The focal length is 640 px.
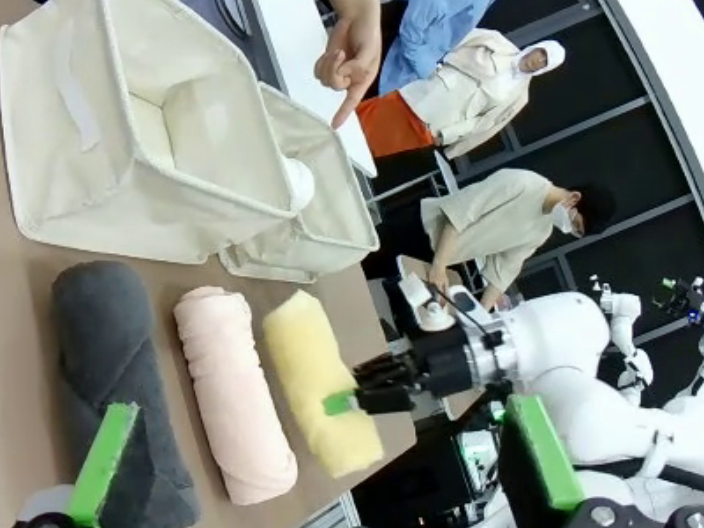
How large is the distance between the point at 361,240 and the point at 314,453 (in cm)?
37.1

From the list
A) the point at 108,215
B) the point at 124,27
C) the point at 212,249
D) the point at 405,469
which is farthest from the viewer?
the point at 405,469

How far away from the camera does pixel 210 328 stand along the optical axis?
59.7 cm

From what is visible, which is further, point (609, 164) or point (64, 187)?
point (609, 164)

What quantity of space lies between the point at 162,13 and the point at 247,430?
0.415 m

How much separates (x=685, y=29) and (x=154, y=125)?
394.9cm

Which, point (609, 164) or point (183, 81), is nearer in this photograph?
point (183, 81)

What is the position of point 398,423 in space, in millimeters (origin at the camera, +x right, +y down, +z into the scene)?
(88, 295, 1161)

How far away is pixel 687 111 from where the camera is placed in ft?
11.690

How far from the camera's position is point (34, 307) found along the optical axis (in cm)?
45.4

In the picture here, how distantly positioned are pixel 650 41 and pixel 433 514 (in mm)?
3206

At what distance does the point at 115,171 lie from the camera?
444 mm

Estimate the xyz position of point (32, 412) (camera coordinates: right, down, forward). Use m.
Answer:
(-0.230, 0.110, 0.416)

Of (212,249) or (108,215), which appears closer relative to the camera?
(108,215)

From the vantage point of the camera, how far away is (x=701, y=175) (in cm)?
358.0

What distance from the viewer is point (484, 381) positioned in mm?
732

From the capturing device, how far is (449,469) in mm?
2004

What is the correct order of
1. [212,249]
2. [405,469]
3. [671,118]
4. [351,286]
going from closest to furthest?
[212,249], [351,286], [405,469], [671,118]

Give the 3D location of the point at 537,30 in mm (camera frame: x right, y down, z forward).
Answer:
(1267, -1555, 3991)

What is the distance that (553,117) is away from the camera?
410.1 centimetres

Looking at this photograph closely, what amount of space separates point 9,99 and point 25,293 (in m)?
0.171

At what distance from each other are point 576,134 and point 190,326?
395.0cm

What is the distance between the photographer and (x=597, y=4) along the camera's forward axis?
3.862m
